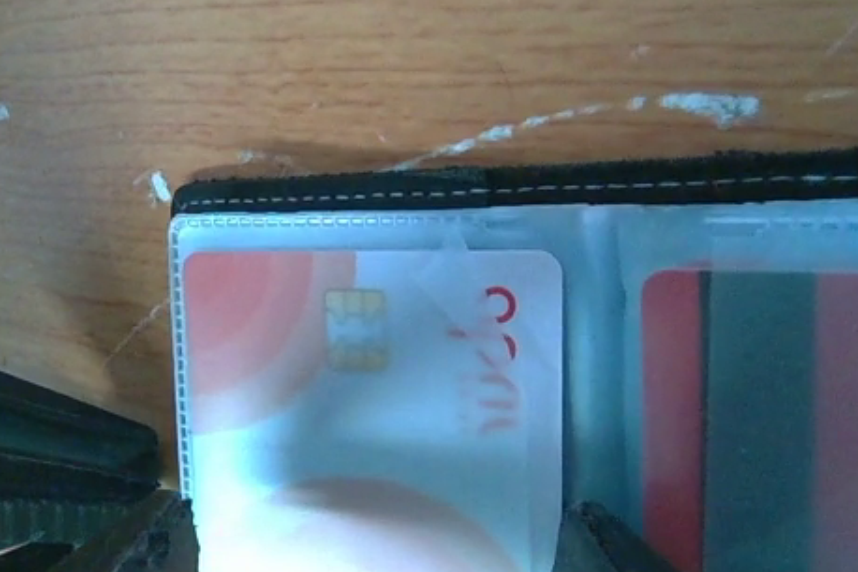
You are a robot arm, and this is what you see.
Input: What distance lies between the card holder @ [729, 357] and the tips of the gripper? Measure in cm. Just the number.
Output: 4.8
